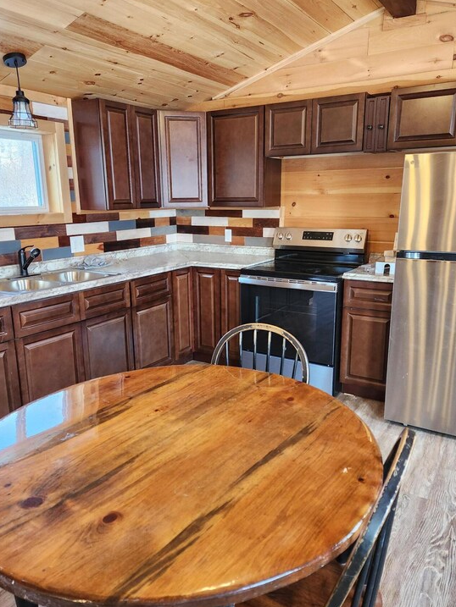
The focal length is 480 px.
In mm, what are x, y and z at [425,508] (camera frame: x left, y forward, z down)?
(-909, 2206, 946)

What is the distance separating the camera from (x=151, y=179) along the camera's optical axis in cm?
382

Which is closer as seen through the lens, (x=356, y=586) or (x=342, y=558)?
(x=356, y=586)

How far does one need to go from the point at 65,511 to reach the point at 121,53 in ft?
9.19

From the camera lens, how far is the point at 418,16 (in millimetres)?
3204

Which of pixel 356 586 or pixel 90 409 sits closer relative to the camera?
pixel 356 586

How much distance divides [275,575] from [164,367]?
1.10 metres

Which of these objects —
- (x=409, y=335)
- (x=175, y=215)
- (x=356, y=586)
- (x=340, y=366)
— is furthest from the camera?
(x=175, y=215)

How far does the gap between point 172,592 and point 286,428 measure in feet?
2.10

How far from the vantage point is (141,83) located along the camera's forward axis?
3426 millimetres

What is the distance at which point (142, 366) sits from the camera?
3545mm

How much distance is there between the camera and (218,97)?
401 centimetres

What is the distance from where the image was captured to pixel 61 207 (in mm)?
3446

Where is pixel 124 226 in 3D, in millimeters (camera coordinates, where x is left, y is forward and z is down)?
(869, 4032, -644)

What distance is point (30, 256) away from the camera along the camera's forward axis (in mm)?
3106

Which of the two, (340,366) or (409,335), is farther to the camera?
(340,366)

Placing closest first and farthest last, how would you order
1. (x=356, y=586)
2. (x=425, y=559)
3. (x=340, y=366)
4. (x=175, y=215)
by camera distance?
(x=356, y=586)
(x=425, y=559)
(x=340, y=366)
(x=175, y=215)

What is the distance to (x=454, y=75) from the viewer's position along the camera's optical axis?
315 centimetres

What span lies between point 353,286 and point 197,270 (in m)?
1.29

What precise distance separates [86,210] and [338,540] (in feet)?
10.2

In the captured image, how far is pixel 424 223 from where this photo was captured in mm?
2698

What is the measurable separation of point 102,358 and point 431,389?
6.87ft

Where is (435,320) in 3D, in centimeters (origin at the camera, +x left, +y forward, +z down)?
(-119, 276, 10)
